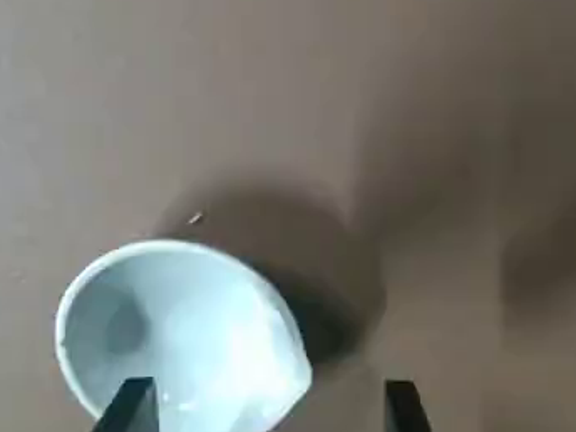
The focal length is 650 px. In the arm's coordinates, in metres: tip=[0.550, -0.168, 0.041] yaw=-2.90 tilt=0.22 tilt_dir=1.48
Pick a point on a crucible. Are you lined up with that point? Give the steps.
Crucible: at (183, 345)
Spot straight below the gripper: (280, 366)
Gap right in the image ~ -0.030 m
Gap up in the image ~ -0.003 m
Image right, in the arm's axes = (cos(yaw), sin(yaw)) = (cos(-2.90), sin(-2.90)) = (-0.971, -0.239)
Image up, in the arm's axes = (-sin(yaw), cos(yaw)) = (0.239, -0.971)
Move = gap right * image right + gap up * image up = -0.030 * (-0.971, -0.239) + (-0.003) * (0.239, -0.971) = (0.028, 0.010) m
New position = tip + move = (0.550, -0.168) + (0.028, 0.010) = (0.578, -0.158) m
Length of the move = sqrt(0.028**2 + 0.010**2) = 0.030 m
Lined up (within 0.02 m)? 0.030 >= 0.02, so no
